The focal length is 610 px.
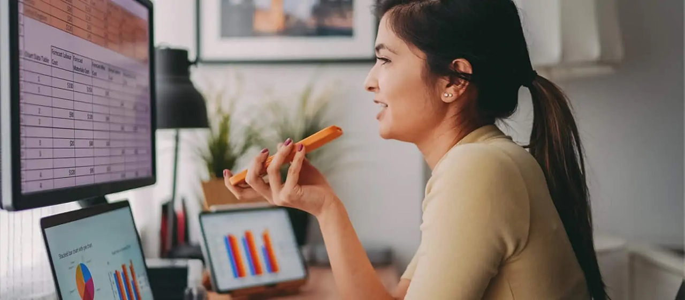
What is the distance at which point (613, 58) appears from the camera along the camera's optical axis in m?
1.69

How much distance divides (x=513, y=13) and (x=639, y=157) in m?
1.28

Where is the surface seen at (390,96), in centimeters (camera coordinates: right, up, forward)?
(8, 9, 96)

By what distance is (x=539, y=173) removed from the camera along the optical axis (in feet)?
2.74

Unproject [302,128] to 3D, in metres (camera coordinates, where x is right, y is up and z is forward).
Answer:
(-0.12, 0.06, 1.83)

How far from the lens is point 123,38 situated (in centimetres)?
93

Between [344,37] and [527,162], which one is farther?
[344,37]

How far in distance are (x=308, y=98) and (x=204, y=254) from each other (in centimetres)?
70

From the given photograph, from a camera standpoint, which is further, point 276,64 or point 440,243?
point 276,64

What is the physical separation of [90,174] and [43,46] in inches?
7.4

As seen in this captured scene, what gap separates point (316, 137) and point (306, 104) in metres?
0.90

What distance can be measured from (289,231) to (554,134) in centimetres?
74

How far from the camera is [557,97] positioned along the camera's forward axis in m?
0.94

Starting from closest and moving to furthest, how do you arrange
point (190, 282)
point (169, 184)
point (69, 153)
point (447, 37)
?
point (69, 153) → point (447, 37) → point (190, 282) → point (169, 184)

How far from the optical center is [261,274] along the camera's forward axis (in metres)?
1.37

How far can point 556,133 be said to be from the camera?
3.07 ft

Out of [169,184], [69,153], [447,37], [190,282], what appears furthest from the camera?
[169,184]

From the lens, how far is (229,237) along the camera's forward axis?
4.51ft

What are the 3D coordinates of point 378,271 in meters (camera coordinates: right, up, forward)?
(0.10, -0.33, 1.67)

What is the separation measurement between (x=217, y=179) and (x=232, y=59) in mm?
417

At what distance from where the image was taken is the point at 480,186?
2.48ft

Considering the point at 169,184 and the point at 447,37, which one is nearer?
the point at 447,37

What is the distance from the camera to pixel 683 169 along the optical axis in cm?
195
